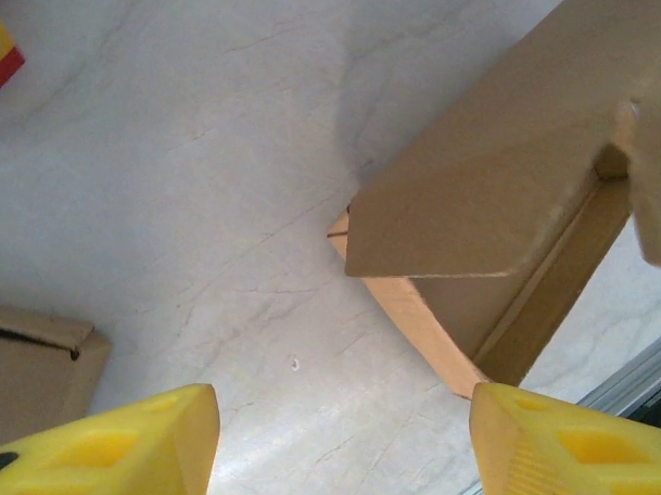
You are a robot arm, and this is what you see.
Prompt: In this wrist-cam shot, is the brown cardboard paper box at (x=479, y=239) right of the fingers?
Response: yes

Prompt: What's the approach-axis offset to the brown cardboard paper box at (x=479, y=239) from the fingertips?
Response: Something like 0.066 m.

